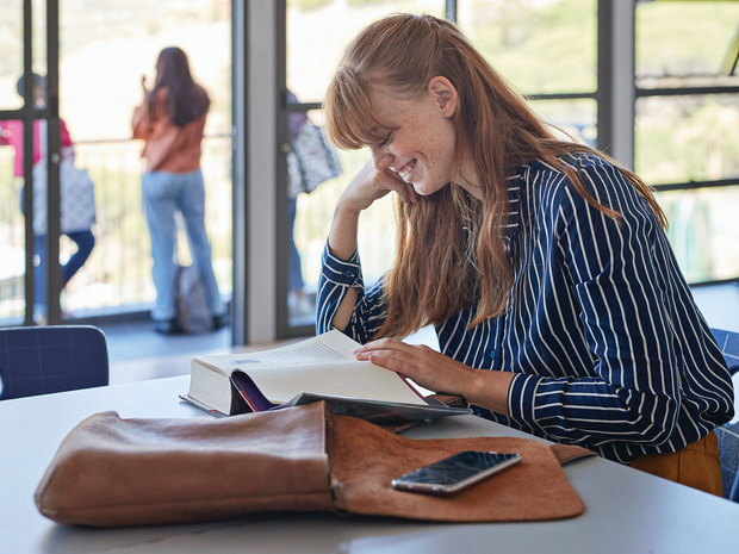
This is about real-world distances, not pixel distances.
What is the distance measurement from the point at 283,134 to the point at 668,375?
3.28 meters

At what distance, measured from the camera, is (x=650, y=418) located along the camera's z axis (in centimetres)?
117

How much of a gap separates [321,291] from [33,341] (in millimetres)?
573

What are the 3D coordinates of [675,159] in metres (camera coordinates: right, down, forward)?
(1.96, -0.75, 5.43)

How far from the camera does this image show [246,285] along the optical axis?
420cm

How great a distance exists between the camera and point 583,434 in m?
1.23

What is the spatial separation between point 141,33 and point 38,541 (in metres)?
4.02

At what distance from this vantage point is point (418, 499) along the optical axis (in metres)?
0.89

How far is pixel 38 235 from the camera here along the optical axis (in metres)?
3.79

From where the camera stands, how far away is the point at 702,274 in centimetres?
557

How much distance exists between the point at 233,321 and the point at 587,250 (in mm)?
3195

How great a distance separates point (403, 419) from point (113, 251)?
3.88 meters

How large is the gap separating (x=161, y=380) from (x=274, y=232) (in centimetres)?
284

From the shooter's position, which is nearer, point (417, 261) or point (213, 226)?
point (417, 261)

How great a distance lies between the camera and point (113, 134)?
4562mm

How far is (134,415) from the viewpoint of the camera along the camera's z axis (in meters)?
1.25

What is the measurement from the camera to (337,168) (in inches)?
175

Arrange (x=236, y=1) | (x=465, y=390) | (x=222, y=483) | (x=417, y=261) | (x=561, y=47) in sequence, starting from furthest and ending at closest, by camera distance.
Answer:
(x=561, y=47), (x=236, y=1), (x=417, y=261), (x=465, y=390), (x=222, y=483)

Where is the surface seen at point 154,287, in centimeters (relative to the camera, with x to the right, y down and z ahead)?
(-115, 6, 455)

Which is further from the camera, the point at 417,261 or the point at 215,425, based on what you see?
the point at 417,261

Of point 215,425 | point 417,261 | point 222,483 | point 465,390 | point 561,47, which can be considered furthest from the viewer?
point 561,47

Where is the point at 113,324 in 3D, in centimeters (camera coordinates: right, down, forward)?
(-141, 26, 468)

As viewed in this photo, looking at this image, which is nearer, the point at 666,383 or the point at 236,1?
the point at 666,383
